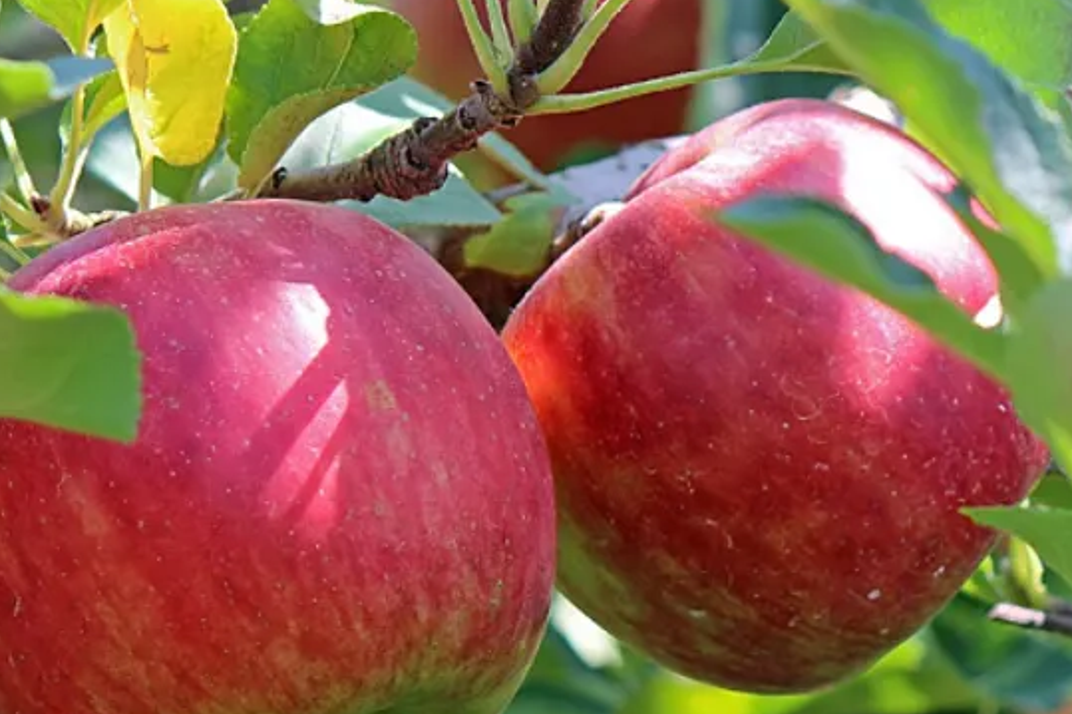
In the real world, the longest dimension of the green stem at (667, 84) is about forty-one millimetres.
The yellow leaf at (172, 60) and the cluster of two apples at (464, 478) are sixty-nine millimetres apart.
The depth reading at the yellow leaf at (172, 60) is four hundred sixty-three millimetres.
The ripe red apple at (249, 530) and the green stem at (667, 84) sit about seventy-nine millimetres from each other.
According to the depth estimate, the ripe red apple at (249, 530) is four hundred thirty-four millimetres from the camera.
